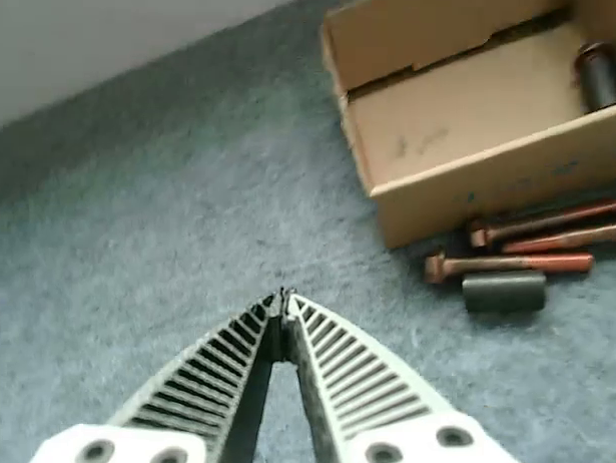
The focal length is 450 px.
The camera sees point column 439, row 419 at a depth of 0.078 m.
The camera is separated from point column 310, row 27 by 0.392 m.
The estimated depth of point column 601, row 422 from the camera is 0.179 m.
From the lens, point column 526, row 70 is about 0.281 m away.
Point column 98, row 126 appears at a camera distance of 0.429 m.
